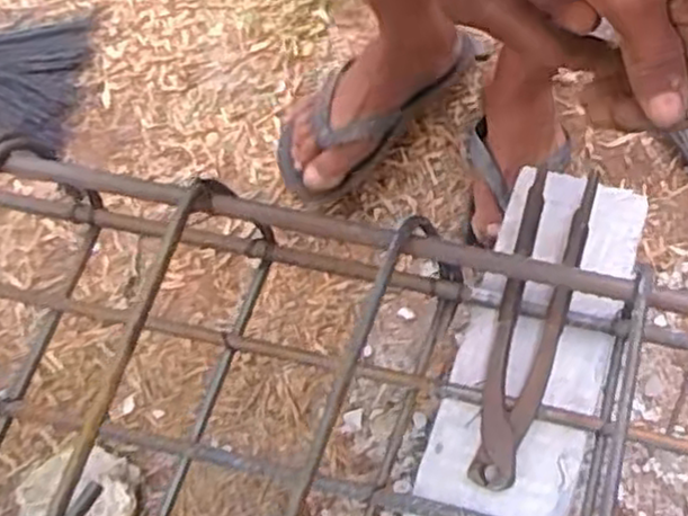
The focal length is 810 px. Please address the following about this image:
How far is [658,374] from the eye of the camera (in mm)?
681

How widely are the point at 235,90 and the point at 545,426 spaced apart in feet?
1.82

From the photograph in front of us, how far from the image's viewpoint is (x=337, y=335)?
778 millimetres

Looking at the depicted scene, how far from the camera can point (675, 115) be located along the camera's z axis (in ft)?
1.00

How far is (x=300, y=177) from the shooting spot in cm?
79.3

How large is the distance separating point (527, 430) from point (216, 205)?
0.769 ft

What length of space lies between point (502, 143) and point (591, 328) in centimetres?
27.6

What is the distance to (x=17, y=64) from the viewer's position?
970 mm

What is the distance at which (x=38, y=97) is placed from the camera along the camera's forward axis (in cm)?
94.4

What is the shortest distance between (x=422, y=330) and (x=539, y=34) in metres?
0.45

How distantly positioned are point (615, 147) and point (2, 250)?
2.001 ft

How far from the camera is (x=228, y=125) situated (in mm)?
906

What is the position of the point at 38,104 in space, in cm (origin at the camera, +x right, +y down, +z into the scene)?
(-29.6, -15.9, 93.9)

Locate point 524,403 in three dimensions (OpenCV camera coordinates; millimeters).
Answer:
(116, 93, 503)

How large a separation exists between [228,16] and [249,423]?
1.512 ft

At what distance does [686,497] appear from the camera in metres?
0.64

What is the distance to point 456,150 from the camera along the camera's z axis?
0.82 metres

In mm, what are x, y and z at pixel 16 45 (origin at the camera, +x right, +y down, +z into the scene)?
(-336, -231, 995)
